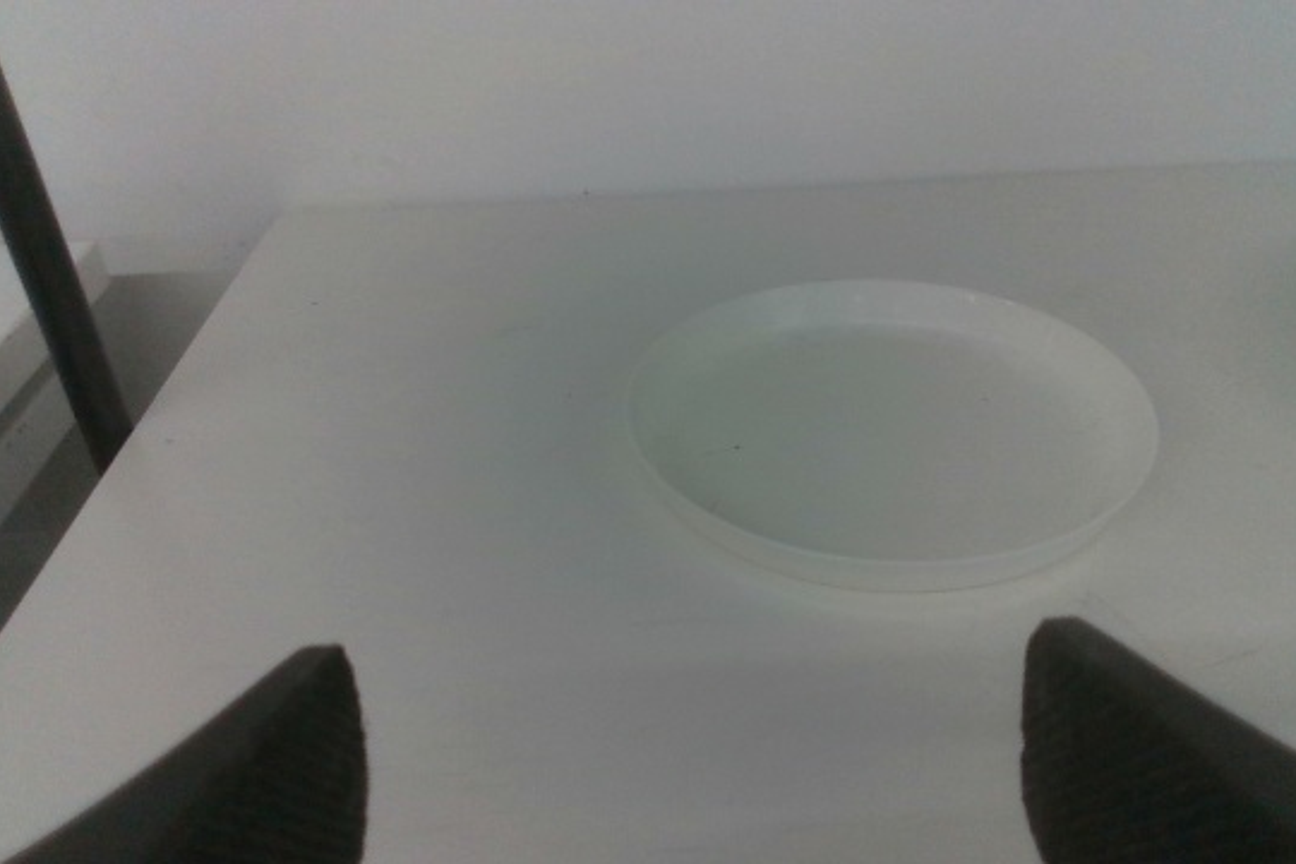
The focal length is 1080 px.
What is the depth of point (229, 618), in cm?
33.9
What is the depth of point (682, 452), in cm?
40.1
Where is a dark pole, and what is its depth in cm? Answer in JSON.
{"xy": [68, 332], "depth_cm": 43.1}
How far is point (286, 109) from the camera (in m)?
0.59
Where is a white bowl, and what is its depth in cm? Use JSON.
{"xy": [894, 433], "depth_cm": 40.6}
